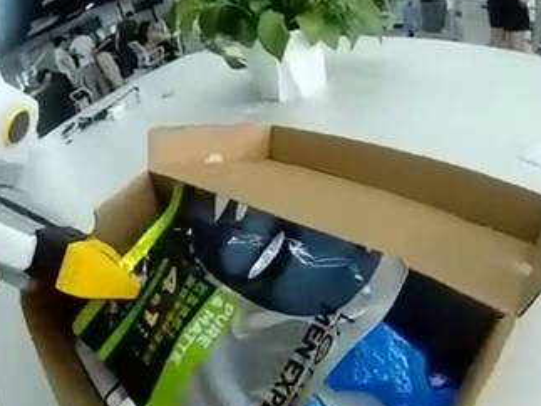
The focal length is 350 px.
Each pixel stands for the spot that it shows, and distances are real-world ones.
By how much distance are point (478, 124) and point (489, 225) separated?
0.770 feet

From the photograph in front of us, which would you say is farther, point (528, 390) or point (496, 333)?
point (528, 390)

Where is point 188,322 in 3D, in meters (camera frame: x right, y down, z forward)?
(-0.040, 0.056, 0.159)

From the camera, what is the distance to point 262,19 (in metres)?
0.458

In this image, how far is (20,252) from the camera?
15.2 cm

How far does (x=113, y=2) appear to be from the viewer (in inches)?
209.17

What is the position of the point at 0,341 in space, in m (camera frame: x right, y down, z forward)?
(-0.334, 0.149, 0.313)

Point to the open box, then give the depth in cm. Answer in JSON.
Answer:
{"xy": [489, 227], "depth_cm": 24.5}

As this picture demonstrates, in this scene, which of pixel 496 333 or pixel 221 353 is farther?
pixel 221 353

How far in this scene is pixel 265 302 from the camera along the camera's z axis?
0.148 m

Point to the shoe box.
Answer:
[422, 227]

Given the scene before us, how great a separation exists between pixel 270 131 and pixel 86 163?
20.31 inches

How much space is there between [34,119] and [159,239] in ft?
0.407

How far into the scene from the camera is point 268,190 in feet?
0.940

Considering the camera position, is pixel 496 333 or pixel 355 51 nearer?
pixel 496 333

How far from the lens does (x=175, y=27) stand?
1.829 ft

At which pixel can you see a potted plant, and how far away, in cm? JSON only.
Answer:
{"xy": [285, 9], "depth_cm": 50.2}

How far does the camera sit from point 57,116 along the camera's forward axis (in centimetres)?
241.9

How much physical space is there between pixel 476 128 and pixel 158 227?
40.9cm

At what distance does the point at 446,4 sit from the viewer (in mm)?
3450
